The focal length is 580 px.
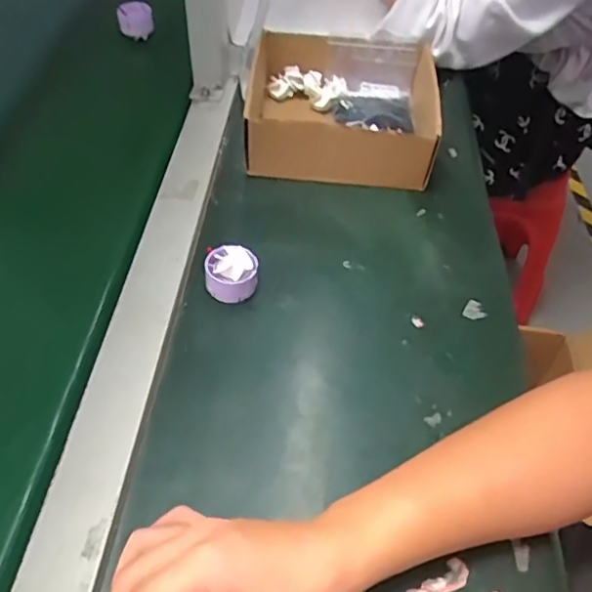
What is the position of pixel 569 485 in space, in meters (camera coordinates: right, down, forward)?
(0.176, 0.122, 0.376)

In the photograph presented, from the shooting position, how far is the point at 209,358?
47.7cm

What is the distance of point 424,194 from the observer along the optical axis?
25.08 inches

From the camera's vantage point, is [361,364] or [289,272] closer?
[361,364]

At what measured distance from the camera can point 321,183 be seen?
630 mm

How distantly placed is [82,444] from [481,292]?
373 mm

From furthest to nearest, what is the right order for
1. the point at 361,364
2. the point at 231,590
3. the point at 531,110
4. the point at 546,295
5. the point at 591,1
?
1. the point at 546,295
2. the point at 531,110
3. the point at 591,1
4. the point at 361,364
5. the point at 231,590

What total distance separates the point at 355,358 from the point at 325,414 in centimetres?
6.3

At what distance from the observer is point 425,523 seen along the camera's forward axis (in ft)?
1.134

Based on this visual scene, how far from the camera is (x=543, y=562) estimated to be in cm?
39.2

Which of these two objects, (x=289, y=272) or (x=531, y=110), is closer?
(x=289, y=272)

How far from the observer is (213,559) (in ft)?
1.013

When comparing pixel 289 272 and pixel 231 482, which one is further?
pixel 289 272

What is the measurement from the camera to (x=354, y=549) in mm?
332

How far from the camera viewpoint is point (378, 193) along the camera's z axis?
62.9cm

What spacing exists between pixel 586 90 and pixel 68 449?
88.7cm

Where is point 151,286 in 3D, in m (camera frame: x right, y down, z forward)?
(-0.131, -0.008, 0.531)

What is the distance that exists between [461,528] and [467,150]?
1.489 ft

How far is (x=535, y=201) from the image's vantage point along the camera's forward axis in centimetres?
114.0

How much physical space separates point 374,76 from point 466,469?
1.744ft

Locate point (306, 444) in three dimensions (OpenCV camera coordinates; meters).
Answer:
(0.008, 0.113, 0.443)

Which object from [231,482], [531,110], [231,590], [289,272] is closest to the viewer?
[231,590]

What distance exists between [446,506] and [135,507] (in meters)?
0.209
